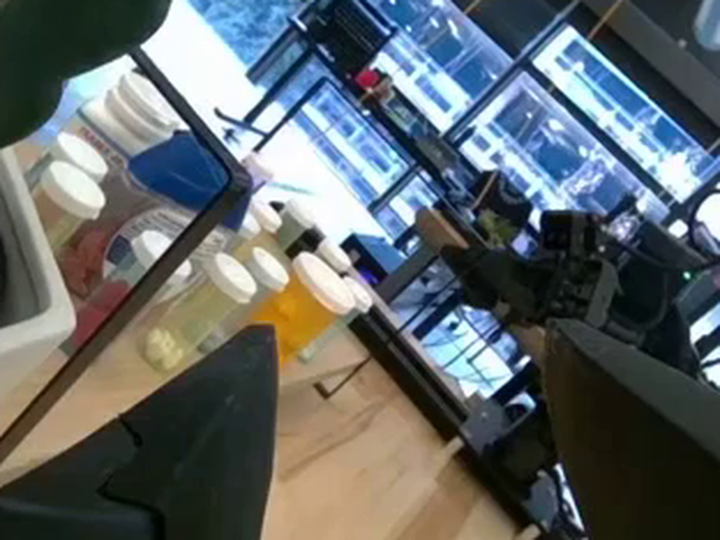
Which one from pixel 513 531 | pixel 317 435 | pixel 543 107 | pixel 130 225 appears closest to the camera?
pixel 130 225

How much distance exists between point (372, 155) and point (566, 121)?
116.8 cm

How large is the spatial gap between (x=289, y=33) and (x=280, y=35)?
66 mm

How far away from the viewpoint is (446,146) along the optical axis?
443.9cm

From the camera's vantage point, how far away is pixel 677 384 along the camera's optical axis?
8.3 cm

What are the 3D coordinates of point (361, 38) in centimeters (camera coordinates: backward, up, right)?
(-461.6, 145.6, 0.3)

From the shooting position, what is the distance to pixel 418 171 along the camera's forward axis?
4.46 m

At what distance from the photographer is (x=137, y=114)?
1.203 feet

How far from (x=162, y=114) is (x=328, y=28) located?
4.54m

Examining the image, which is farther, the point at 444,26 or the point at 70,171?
the point at 444,26

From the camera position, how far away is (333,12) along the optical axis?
4.67 m

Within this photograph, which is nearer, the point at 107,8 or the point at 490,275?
the point at 107,8

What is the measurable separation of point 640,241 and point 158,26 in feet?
1.99

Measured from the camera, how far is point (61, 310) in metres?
0.17

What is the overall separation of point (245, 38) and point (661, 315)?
457.5cm

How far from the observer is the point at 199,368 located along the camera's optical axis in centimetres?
9.0

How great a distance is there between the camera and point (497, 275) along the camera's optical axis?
2.156ft

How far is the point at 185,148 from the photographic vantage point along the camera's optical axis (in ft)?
1.13

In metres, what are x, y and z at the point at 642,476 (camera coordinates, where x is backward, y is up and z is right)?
(-0.079, -0.021, 0.029)

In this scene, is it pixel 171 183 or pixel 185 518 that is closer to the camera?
pixel 185 518

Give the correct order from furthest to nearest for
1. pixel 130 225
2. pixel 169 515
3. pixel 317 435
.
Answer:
pixel 317 435 → pixel 130 225 → pixel 169 515

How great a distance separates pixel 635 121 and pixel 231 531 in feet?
15.41

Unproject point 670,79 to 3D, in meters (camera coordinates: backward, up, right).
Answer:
(-4.350, 1.118, 1.813)
